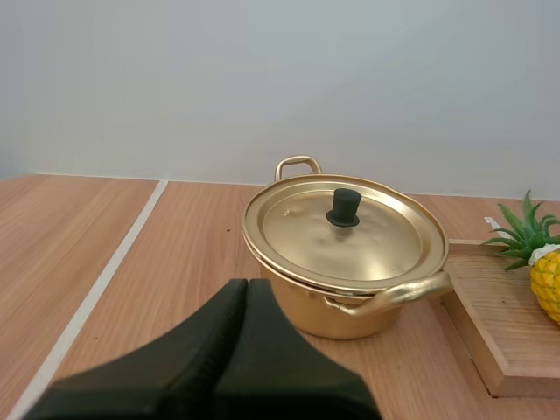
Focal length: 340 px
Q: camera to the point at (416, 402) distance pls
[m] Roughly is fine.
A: Approximately 0.23 m.
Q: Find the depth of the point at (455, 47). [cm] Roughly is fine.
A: Approximately 40 cm.
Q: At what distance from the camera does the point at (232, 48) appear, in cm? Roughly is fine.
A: Approximately 40 cm.
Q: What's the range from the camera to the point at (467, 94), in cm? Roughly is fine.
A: Approximately 43 cm.
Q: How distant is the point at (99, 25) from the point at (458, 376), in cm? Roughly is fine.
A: Approximately 50 cm.
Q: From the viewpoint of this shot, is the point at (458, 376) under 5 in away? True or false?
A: False.
